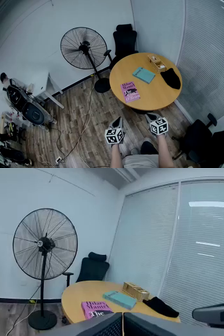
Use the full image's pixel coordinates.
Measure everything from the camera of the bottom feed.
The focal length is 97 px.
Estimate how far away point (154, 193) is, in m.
1.284
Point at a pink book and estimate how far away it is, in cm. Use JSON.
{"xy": [97, 309], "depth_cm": 51.5}
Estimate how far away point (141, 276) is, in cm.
131.5
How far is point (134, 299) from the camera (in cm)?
78.2
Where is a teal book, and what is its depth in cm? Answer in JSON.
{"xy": [120, 299], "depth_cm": 73.3}
